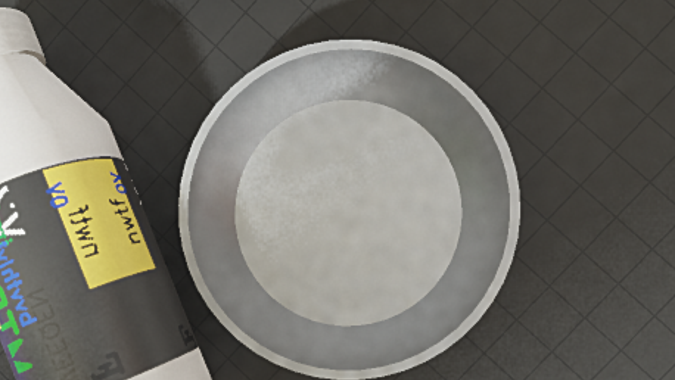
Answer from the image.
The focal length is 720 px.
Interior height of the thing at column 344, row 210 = 1.6 cm
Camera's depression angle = 84°
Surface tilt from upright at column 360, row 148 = 90°
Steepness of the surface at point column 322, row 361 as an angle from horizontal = 59°
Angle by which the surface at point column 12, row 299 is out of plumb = 69°
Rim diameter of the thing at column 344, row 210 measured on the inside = 9.1 cm
